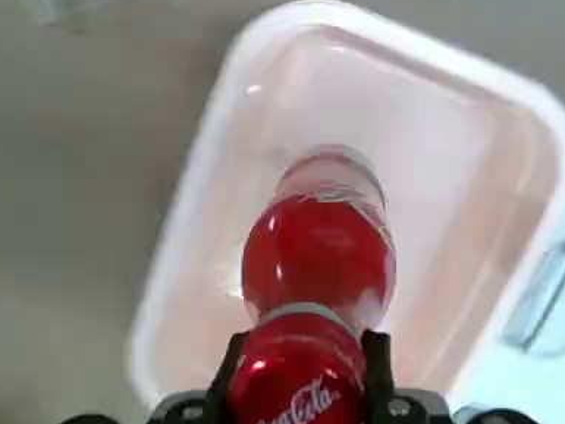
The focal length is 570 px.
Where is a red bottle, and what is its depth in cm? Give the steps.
Location: (319, 258)
Opposite edges: (245, 298), (385, 310)
Apparent size = √((385 − 245)² + (310 − 298)²) = 141 px
Actual size ≈ 4.6 cm
Depth = focal length × actual size / apparent size = 570 × 4.6 / 141 = 18.6 cm
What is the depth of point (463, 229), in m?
0.494
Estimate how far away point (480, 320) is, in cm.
40.7
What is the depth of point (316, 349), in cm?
12.0
